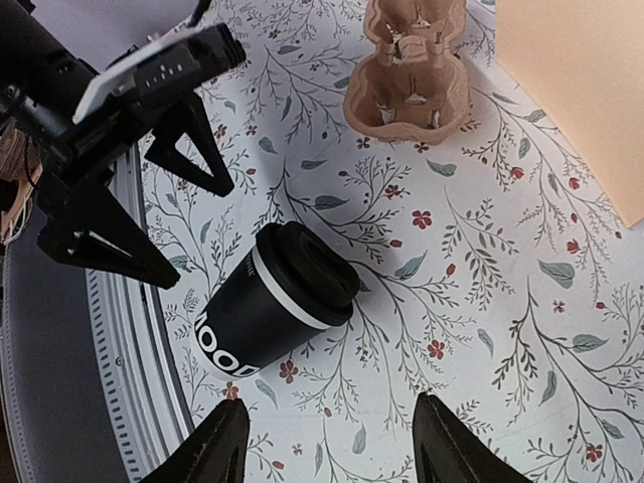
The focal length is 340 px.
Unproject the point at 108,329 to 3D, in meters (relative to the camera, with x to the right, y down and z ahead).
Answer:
(-0.269, 0.113, 0.361)

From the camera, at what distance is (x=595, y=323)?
0.201 meters

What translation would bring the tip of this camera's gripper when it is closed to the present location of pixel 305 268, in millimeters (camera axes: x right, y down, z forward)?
(-12, -34, 117)

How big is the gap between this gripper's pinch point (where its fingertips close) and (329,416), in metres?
0.182

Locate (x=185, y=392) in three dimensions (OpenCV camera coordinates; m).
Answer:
(-0.138, 0.154, 0.301)

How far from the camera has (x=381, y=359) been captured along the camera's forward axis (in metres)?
0.252

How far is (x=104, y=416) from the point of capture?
328 mm

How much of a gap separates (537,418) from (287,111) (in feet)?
1.224

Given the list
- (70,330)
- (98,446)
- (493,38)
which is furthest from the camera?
(70,330)

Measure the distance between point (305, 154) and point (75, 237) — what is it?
227 mm

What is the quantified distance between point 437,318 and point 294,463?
0.171 m

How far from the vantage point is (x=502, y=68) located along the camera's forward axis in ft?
0.931

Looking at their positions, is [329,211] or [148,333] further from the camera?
[148,333]

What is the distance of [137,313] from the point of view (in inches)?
13.75

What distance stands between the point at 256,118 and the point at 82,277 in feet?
1.095

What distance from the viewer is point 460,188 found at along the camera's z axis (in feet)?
0.881

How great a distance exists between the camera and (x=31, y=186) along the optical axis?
1.830 ft

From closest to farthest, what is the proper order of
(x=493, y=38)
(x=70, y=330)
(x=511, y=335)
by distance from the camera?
(x=511, y=335)
(x=493, y=38)
(x=70, y=330)

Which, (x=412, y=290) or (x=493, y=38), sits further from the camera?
(x=493, y=38)

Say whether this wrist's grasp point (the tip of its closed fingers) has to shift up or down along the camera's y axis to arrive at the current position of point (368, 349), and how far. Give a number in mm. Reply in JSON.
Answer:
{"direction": "down", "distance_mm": 34}

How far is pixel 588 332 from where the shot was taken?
0.201 m

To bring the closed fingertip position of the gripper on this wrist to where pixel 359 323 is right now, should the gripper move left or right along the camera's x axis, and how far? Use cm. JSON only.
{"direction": "right", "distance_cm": 2.7}

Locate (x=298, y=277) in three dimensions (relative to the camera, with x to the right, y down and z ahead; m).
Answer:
(-0.015, 0.023, 0.209)

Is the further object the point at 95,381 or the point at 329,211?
the point at 95,381

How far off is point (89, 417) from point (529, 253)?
532 millimetres

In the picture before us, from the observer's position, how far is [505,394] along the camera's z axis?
0.212m

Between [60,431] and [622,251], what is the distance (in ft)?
2.332
